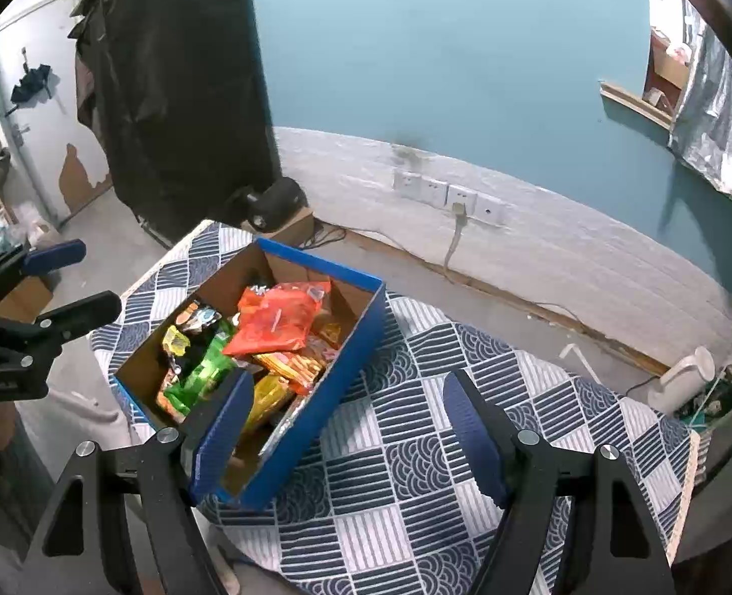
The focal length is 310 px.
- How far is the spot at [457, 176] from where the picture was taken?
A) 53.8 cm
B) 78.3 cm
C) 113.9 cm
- B
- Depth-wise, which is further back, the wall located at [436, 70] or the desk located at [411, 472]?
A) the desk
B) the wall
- B
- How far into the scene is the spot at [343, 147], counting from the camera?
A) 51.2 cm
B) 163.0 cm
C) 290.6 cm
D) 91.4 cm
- D
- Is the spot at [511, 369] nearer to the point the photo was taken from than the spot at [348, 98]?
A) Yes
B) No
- A
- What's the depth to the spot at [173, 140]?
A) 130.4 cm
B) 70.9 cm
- B
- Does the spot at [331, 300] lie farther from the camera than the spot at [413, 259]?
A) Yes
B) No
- B
